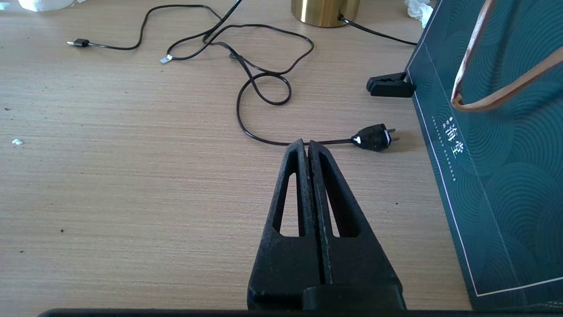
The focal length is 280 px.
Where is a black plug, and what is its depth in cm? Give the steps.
Pixel: (372, 139)
Opposite edges: (370, 126), (379, 151)
Apparent size = sqrt((379 - 370)^2 + (151 - 126)^2) = 27 px
Real size: about 3.4 cm
Distance from the camera = focal length * real size / apparent size = 280 * 3.4 / 27 = 35.3 cm
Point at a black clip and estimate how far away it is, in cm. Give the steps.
Pixel: (385, 86)
Opposite edges: (367, 84), (412, 84)
Apparent size = 412 - 367 = 45 px
Real size: about 7.0 cm
Distance from the camera = focal length * real size / apparent size = 280 * 7.0 / 45 = 43.6 cm
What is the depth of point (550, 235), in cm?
20.3
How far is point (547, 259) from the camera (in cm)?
20.5
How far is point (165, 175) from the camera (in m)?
0.334
